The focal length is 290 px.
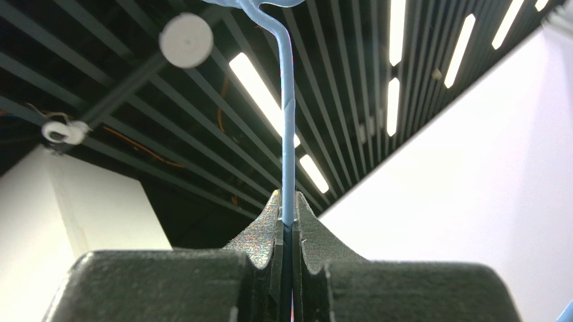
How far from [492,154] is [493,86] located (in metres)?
0.169

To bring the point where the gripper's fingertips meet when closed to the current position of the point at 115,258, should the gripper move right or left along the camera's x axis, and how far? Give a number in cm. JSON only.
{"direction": "left", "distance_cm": 2.0}

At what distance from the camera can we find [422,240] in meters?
0.612

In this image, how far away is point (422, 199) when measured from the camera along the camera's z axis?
2.101 ft

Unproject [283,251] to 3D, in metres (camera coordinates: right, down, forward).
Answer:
(-0.002, 0.025, 0.083)

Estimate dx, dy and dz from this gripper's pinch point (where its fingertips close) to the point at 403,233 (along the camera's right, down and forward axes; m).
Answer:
(0.246, 0.132, 0.479)

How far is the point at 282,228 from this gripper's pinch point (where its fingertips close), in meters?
0.052

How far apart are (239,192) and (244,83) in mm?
1203

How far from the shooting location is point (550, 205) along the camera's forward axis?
0.570m

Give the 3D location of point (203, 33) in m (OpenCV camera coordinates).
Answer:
(-0.366, -0.551, 1.219)

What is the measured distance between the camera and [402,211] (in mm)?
644

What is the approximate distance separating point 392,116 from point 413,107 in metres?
0.295

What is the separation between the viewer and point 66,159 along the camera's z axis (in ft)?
4.615

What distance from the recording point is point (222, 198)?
2.548m

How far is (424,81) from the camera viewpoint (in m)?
2.832

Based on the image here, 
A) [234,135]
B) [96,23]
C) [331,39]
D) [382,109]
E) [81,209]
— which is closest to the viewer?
[96,23]

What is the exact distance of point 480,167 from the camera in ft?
2.064

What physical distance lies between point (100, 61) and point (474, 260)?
1481mm

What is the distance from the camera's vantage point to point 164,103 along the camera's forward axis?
1597mm

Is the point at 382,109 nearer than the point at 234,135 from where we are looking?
No

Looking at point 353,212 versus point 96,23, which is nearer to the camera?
point 353,212

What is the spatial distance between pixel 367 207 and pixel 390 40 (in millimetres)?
1821

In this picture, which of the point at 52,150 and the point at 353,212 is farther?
the point at 52,150

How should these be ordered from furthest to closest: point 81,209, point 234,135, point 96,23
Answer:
point 234,135
point 81,209
point 96,23

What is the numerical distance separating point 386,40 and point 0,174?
2380 millimetres

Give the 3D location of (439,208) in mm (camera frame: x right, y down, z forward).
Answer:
(323, 96, 625)

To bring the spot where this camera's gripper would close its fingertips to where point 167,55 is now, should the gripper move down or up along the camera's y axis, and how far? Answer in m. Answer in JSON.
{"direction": "up", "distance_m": 0.468}
